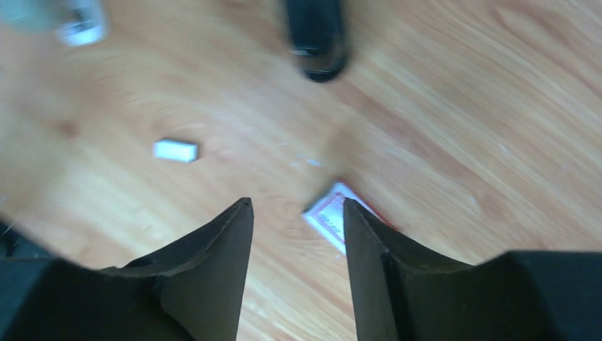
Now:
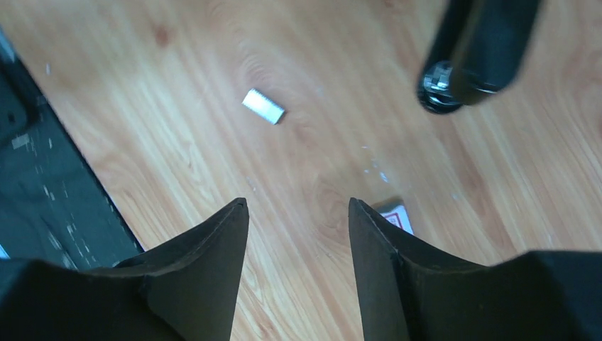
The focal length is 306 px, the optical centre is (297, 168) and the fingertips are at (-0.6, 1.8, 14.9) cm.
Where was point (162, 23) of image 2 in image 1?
[63, 119]
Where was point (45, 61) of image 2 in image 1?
out of view
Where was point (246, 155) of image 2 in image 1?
[188, 197]
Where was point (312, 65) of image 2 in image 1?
[199, 92]
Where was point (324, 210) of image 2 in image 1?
[278, 215]
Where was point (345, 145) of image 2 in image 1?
[265, 150]
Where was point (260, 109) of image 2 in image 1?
[174, 154]
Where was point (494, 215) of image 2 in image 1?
[437, 151]
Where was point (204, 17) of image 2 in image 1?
[94, 96]
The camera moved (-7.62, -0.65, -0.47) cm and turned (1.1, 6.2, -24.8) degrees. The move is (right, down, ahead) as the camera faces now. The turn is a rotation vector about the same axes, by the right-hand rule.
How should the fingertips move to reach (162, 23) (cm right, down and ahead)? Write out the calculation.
Same point in image 1: (63, 119)
Lens distortion: small
Corrected for the turn = (63, 119) rotated by (-1.1, -6.2, 24.8) degrees = (55, 12)
Parallax in x = 55 - 162 = -107 px
Pixels from centre = 55 - 297 = -242 px
Depth = (focal length * move right - pixels from centre * move ahead) / parallax = (306 * (-7.62) - (-242) * (-0.47)) / (-107) = (-2331.72 - 113.74) / (-107) = -2445.46 / (-107) = 22.9 cm
Right of the camera ≈ -10.2 cm
Down from the camera ≈ -11.0 cm
Offset = (right, down, depth) - fingertips = (-10.2, -11.0, 22.9) - (-0.6, 1.8, 14.9) = (-9.6, -12.8, 8.0) cm
Is that point where the fingertips would close? no
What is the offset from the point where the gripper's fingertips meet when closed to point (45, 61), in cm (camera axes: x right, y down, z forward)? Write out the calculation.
Same point in image 1: out of view, so can't triangulate
Depth by eye ≈ 24.5 cm
Right of the camera ≈ -20.5 cm
Down from the camera ≈ -8.7 cm
Offset = (right, down, depth) - fingertips = (-20.5, -8.7, 24.5) - (-0.6, 1.8, 14.9) = (-19.9, -10.5, 9.6) cm
Is that point where the fingertips would close? no
